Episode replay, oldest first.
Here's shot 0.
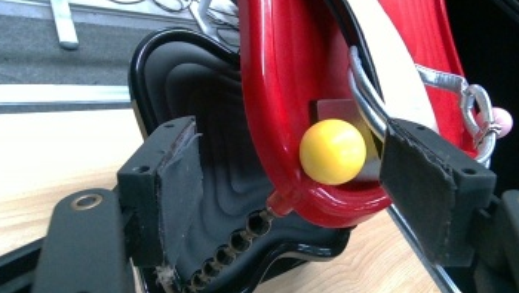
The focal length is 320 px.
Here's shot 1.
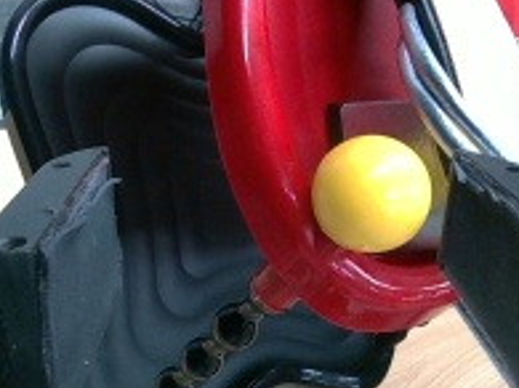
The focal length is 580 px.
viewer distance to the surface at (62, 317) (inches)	3.1
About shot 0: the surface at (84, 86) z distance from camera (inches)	51.1
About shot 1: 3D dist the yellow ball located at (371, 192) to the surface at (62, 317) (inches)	3.5
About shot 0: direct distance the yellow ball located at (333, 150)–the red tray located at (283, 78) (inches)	2.1
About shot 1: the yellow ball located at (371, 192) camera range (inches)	5.8
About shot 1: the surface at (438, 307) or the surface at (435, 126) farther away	surface at (438, 307)
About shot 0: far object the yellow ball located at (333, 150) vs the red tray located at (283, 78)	red tray
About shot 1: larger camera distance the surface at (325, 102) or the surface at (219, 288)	surface at (219, 288)
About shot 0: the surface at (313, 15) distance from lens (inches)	7.9
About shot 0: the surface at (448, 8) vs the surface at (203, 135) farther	surface at (448, 8)
